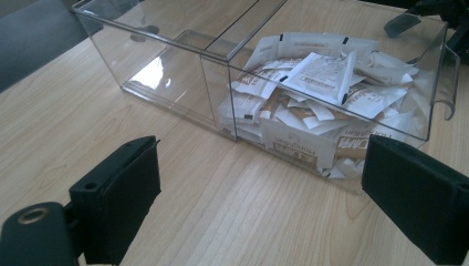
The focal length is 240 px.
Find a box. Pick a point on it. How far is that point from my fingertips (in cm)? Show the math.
Where the fingertips would meet: at (255, 149), depth ≈ 11.4 cm
Box: at (186, 54), depth ≈ 19.5 cm
Ahead = object depth − fingertip depth = 19.5 − 11.4 = 8.1 cm
Right of the fingertips ≈ -4.9 cm
Down from the fingertips ≈ -7.1 cm
Distance = √(ahead² + right² + down²) = √(8.1² + (-4.9)² + (-7.1)²) = 11.8 cm
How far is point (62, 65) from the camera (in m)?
0.37
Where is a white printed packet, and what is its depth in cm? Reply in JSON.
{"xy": [320, 78], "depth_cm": 21.1}
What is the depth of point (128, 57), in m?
0.25
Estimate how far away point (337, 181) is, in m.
0.23
